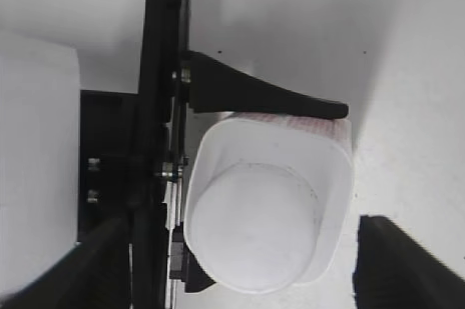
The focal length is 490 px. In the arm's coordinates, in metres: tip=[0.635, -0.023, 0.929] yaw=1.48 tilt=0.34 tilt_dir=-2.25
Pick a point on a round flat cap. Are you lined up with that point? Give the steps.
Round flat cap: pixel (257, 215)
Spot straight below the gripper: (266, 216)
Offset right in the picture ≈ -0.003 m
Offset up in the picture ≈ 0.000 m
Picture right, in the arm's axes = (cos(yaw), sin(yaw)) = (cos(1.48), sin(1.48)) = (0.091, 0.996)
Picture up, in the arm's axes = (-sin(yaw), cos(yaw)) = (-0.996, 0.091)
Move = offset right × picture right + offset up × picture up = -0.003 × (0.091, 0.996) + 0.000 × (-0.996, 0.091) = (0.000, -0.003) m
Target = tip + move = (0.635, -0.023) + (0.000, -0.003) = (0.635, -0.026) m
Length of the move = √(0.000² + (-0.003)²) = 0.003 m
Lined up (within 0.02 m)? 0.003 < 0.02, so yes
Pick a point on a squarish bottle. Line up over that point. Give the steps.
Squarish bottle: pixel (322, 155)
Spot straight below the gripper: (266, 216)
Offset right in the picture ≈ 0.013 m
Offset up in the picture ≈ 0.012 m
Picture right, in the arm's axes = (cos(yaw), sin(yaw)) = (cos(1.48), sin(1.48)) = (0.091, 0.996)
Picture up, in the arm's axes = (-sin(yaw), cos(yaw)) = (-0.996, 0.091)
Move = offset right × picture right + offset up × picture up = 0.013 × (0.091, 0.996) + 0.012 × (-0.996, 0.091) = (-0.011, 0.014) m
Target = tip + move = (0.635, -0.023) + (-0.011, 0.014) = (0.624, -0.009) m
Length of the move = √((-0.011)² + 0.014²) = 0.018 m
Lined up before the move (within 0.02 m)? 0.018 < 0.02, so yes
